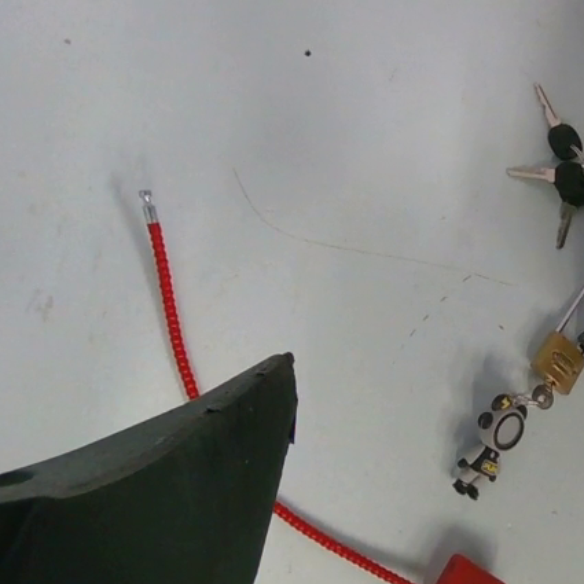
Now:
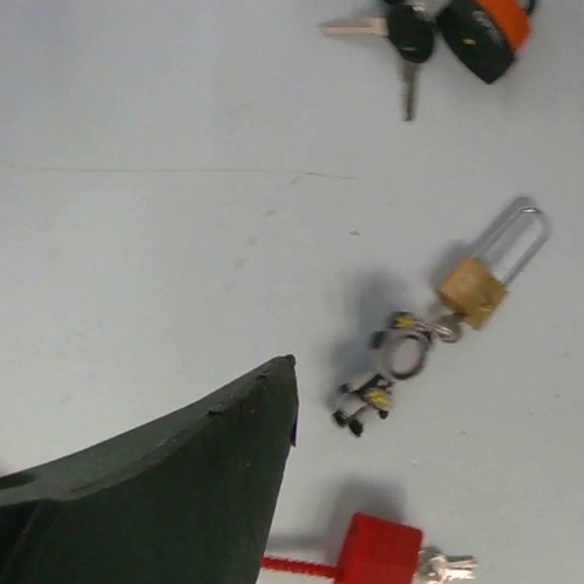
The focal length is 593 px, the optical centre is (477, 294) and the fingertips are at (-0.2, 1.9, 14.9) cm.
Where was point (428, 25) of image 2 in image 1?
out of view
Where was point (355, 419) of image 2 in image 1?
[472, 487]
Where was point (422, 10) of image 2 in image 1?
out of view
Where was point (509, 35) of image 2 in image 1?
out of view
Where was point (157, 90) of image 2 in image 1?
[391, 198]
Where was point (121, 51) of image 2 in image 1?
[375, 169]
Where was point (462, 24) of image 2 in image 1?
out of view
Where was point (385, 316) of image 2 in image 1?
[496, 397]
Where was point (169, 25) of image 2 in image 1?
[409, 156]
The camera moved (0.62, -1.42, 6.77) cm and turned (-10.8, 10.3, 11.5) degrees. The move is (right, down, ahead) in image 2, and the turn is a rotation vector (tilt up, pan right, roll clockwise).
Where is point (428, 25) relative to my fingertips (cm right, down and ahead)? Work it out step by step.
Same point in image 1: out of view, so can't triangulate
Depth: about 29.5 cm
Right of the camera = (x - centre x) * depth / focal length = (428 - 477) * 29.5 / 593 = -2.4 cm
Down from the camera = (y - centre y) * depth / focal length = (25 - 294) * 29.5 / 593 = -13.4 cm
Offset = (right, down, depth) - fingertips = (-2.4, -13.4, 29.5) - (-0.2, 1.9, 14.9) = (-2.2, -15.3, 14.6) cm
Would the fingertips close on that exact spot? no
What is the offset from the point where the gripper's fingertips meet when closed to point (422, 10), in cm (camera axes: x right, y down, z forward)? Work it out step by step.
Same point in image 1: out of view, so can't triangulate
Depth: about 29.5 cm
Right of the camera: about -2.7 cm
Down from the camera: about -14.3 cm
Offset = (right, down, depth) - fingertips = (-2.7, -14.3, 29.5) - (-0.2, 1.9, 14.9) = (-2.5, -16.2, 14.6) cm
Would the fingertips close on that exact spot? no
